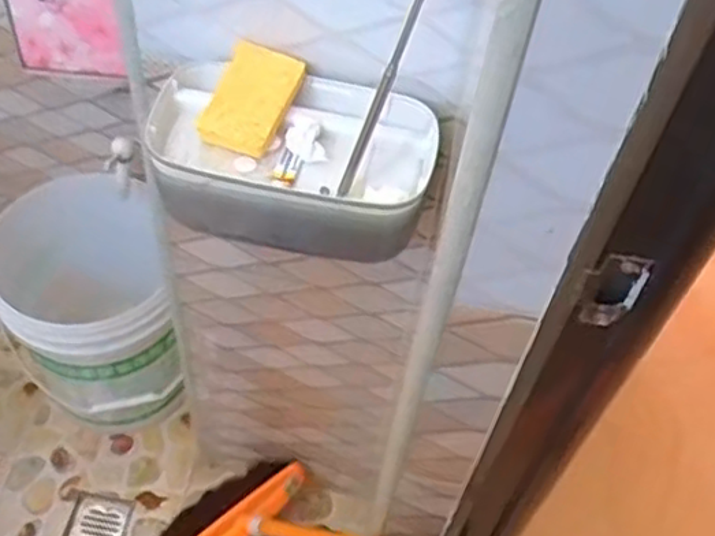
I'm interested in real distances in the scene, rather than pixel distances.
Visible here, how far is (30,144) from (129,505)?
0.616 m

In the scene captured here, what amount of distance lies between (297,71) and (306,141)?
6.4 cm

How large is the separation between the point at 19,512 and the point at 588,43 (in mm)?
1262

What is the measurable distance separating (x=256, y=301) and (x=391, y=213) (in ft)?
1.349

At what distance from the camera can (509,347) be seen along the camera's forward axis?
2.040 ft

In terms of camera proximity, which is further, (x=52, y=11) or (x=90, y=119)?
(x=90, y=119)

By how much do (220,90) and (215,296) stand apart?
1.288 ft

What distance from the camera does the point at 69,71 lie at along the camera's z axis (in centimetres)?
104.3

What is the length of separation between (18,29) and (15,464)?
0.750 meters

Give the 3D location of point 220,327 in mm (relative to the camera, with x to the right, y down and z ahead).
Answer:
(-178, 77, 1070)

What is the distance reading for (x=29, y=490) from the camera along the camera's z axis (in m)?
1.370

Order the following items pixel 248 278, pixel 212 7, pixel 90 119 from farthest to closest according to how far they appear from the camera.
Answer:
pixel 90 119 > pixel 248 278 > pixel 212 7

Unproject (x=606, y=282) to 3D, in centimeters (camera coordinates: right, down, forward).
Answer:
(15.5, 0.9, 51.7)

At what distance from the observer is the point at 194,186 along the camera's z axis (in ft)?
2.103

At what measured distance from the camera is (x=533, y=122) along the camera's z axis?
17.87 inches

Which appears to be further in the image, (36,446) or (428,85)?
(36,446)

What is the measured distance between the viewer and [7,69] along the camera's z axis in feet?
3.944

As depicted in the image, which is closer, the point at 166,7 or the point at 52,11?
the point at 166,7

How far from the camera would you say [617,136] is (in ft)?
1.483

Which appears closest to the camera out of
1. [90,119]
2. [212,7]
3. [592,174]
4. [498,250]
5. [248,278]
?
[592,174]

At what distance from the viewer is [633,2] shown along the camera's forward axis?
1.270ft

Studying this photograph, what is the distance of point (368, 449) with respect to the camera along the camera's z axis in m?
1.265

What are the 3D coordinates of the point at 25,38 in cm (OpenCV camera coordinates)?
(-41.4, -28.6, 101.7)
